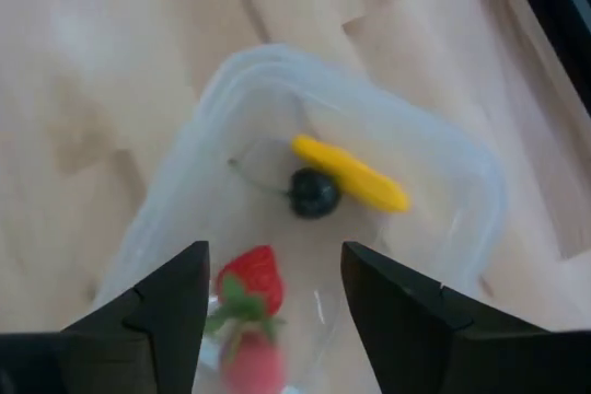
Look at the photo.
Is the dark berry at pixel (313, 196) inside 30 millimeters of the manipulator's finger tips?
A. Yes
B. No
B
